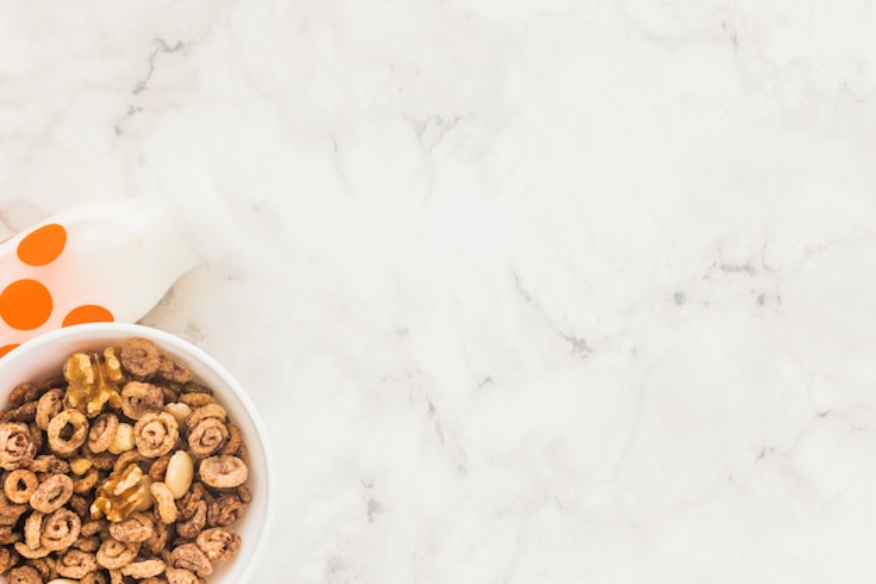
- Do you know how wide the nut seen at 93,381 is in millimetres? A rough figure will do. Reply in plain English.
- About 26 mm across.
